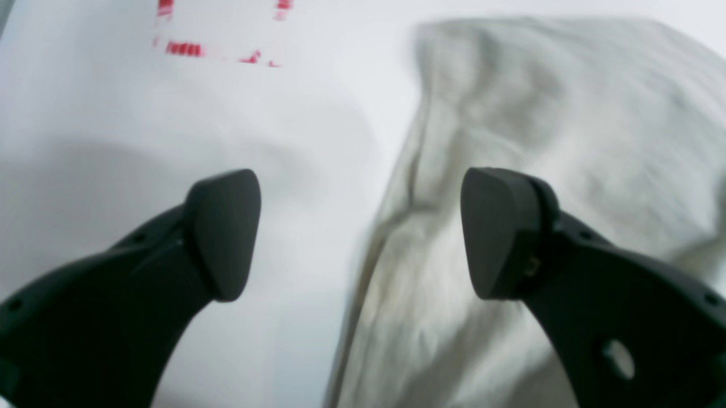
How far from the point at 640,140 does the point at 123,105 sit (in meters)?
0.317

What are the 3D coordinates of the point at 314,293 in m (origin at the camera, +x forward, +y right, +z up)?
(0.190, -0.034, -0.053)

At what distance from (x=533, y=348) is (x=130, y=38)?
1.034ft

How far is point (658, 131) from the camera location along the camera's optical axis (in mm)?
179

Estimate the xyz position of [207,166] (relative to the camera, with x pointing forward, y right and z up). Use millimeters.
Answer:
(195, -102, 26)

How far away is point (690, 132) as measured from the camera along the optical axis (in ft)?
0.579

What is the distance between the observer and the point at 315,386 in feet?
0.608

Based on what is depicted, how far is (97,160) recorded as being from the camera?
7.50 inches

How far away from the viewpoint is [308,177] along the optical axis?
0.196 meters

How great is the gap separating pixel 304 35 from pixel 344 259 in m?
0.150

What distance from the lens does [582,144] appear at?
0.182 m

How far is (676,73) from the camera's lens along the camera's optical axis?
0.594 feet

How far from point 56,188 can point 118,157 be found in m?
0.042

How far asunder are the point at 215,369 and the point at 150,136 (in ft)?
0.497

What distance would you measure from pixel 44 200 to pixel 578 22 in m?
0.350

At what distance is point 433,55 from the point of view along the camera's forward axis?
0.646 ft

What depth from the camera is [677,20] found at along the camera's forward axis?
0.603 ft

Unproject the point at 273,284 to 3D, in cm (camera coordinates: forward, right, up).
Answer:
(19.1, -5.9, -4.8)
